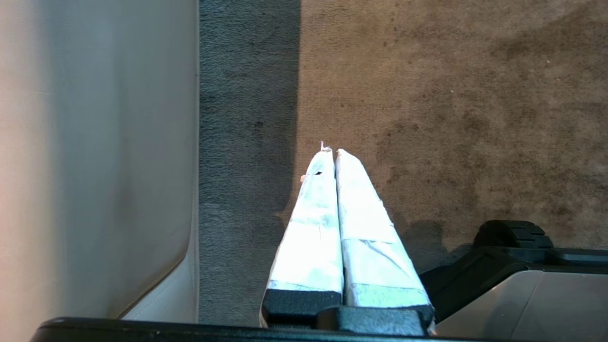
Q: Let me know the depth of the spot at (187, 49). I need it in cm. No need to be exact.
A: 35 cm
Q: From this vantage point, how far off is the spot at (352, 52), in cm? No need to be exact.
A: 55 cm
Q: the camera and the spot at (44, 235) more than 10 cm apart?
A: yes
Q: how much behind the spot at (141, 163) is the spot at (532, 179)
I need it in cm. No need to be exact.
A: 31 cm
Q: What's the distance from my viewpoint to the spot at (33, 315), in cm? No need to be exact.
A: 18 cm
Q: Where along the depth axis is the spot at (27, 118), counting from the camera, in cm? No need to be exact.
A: 16 cm
